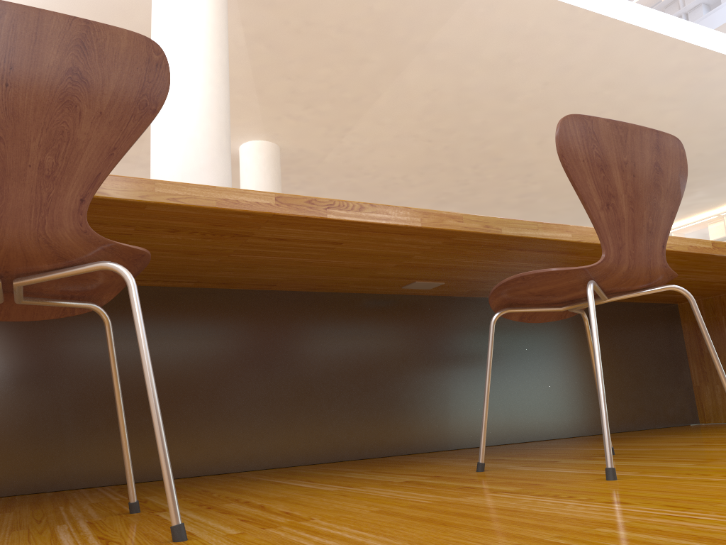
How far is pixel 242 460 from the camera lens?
1884mm

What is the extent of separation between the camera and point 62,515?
3.66 feet

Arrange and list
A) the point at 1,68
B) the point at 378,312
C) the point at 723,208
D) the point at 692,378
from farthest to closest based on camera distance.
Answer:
the point at 723,208 > the point at 692,378 > the point at 378,312 > the point at 1,68

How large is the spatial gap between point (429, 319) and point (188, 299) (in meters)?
0.88

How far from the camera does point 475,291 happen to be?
7.62 ft

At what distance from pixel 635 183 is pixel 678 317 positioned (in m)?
1.96

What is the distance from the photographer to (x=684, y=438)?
1.96m

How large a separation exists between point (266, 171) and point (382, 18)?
2177 mm

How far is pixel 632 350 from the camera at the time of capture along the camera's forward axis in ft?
9.10

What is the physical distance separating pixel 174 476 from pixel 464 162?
614 centimetres

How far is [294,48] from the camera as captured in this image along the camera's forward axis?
16.6 ft

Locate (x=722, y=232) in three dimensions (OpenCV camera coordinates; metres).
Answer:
(5.33, -0.59, 9.31)

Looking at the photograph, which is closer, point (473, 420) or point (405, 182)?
point (473, 420)

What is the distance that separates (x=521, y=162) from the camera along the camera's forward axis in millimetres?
7463

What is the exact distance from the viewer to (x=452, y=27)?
197 inches

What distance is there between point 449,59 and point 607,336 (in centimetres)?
343

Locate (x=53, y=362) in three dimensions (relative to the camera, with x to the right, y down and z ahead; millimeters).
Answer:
(-842, 244, 1711)

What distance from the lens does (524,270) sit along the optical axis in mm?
2030

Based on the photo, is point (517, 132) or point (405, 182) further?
point (405, 182)

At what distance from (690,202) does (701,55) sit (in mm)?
3869

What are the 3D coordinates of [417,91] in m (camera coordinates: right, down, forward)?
(0.51, -1.69, 5.86)

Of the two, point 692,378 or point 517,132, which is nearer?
point 692,378

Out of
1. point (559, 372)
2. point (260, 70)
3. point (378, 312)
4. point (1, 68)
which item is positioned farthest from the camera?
point (260, 70)
